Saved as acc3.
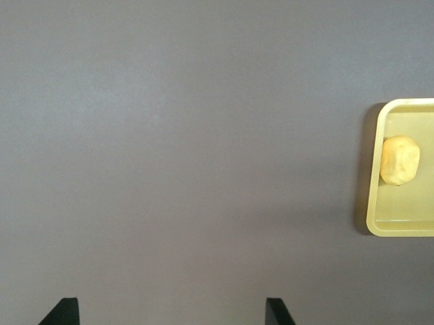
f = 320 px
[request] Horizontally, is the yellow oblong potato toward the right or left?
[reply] Right.
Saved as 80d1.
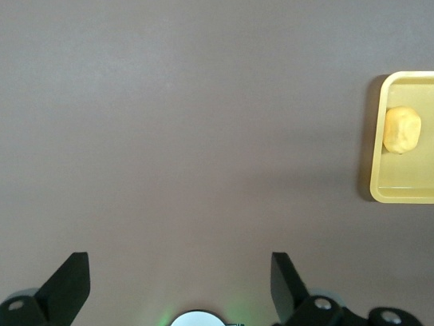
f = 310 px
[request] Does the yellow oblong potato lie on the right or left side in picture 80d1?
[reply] Right.
